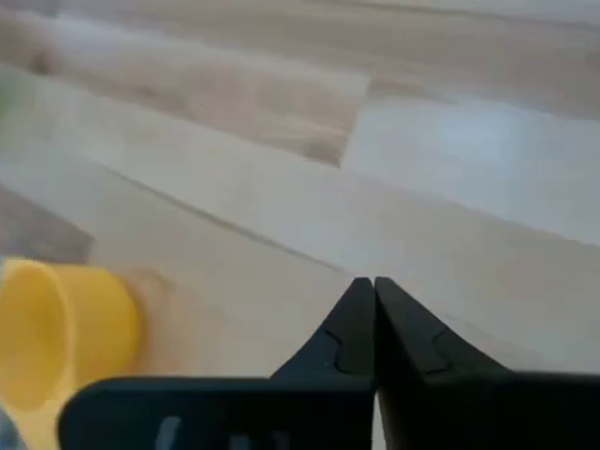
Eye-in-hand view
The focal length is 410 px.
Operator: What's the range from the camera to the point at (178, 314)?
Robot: Around 22.7cm.
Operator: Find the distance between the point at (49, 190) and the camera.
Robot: The camera is 29.6cm from the point at (49, 190).
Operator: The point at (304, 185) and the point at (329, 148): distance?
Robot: Looks like 2.2cm.
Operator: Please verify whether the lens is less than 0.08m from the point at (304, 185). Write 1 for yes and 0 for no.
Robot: 0
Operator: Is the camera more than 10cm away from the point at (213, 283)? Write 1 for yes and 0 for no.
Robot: 1
